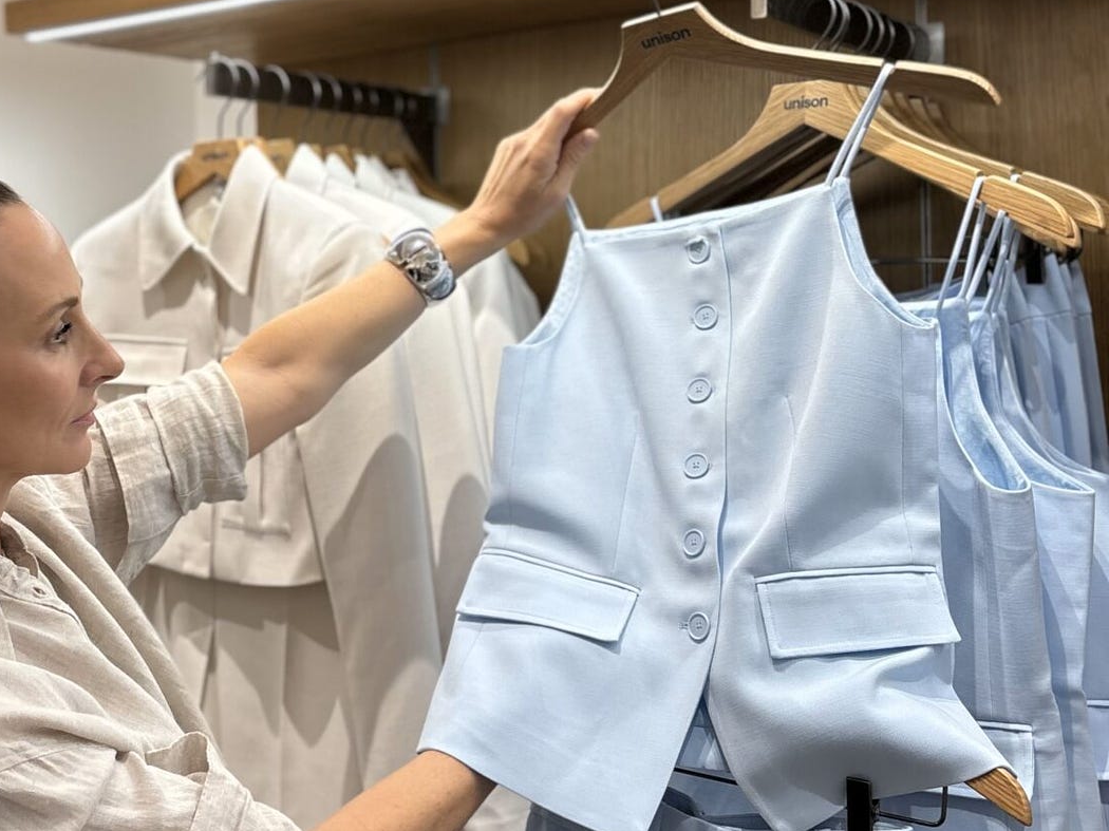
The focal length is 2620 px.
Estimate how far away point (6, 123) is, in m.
2.938
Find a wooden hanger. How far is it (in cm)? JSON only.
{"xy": [882, 145], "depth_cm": 203.8}
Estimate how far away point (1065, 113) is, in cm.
222.7
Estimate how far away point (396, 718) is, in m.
2.337
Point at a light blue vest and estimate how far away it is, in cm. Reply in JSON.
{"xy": [711, 530], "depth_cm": 198.2}
